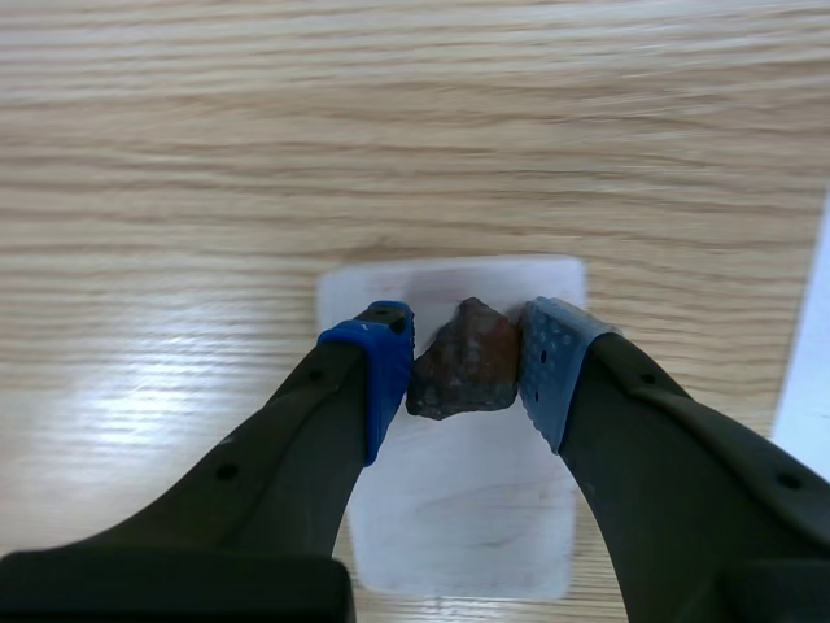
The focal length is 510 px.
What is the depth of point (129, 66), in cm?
11.5
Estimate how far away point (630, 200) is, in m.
0.115
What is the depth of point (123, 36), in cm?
11.3
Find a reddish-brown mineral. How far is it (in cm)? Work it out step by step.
Position in the image: (468, 370)
Edges: (422, 356), (518, 362)
Apparent span = √((518 − 422)² + (362 − 356)²) = 96 px
Actual span ≈ 2.5 cm
Distance from the camera = focal length × actual span / apparent span = 510 × 2.5 / 96 = 13.3 cm
